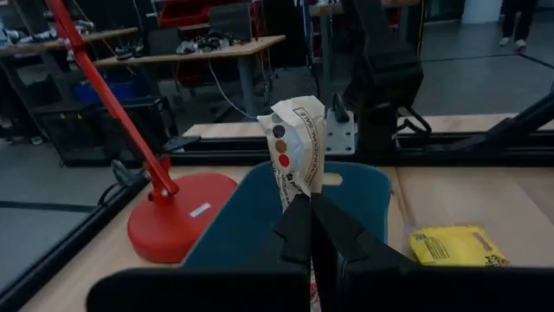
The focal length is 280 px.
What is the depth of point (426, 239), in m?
0.271
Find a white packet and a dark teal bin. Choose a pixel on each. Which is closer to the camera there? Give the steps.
White packet: at (293, 126), depth ≈ 10.4 cm
Dark teal bin: at (229, 242), depth ≈ 25.3 cm
Comparison: 10.4 < 25.3
Answer: white packet
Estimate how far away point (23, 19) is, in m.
2.867
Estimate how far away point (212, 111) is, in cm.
312.2
